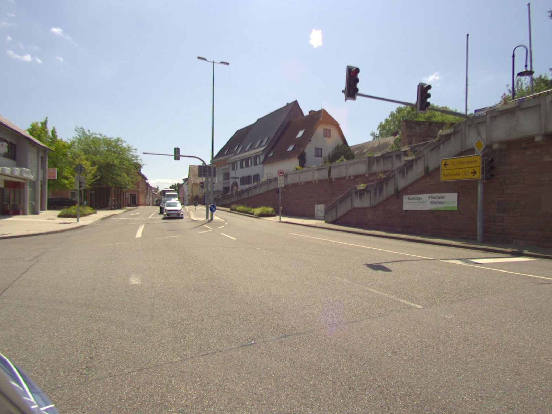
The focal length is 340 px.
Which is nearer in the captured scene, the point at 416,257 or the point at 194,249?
the point at 416,257

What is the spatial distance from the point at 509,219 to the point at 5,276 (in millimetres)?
16224

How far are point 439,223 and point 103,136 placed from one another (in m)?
45.8

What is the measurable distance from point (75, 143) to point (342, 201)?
33.7 m

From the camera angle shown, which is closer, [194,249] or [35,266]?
[35,266]

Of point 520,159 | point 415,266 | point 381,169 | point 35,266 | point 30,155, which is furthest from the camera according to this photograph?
point 30,155

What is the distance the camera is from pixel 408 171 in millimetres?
18141

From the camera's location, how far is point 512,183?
43.4 ft

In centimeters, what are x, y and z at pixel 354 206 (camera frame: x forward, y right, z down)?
(2275, 525, -6)

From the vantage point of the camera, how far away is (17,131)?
2845 cm

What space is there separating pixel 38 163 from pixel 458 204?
33688mm

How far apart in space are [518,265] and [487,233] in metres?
5.70

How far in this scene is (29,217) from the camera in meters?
28.1

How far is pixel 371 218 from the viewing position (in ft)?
70.2

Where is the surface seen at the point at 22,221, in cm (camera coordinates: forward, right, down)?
(2467, -1749, 97)

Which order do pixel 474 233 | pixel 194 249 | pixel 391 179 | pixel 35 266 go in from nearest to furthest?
1. pixel 35 266
2. pixel 194 249
3. pixel 474 233
4. pixel 391 179

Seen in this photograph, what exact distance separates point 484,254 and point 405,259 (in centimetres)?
401

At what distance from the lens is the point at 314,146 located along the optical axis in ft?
148

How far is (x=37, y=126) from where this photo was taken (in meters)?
37.5

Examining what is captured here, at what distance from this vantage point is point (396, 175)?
62.6ft

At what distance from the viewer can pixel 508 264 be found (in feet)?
29.3

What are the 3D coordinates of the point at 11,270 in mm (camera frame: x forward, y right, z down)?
(8635, -6355, 1486)
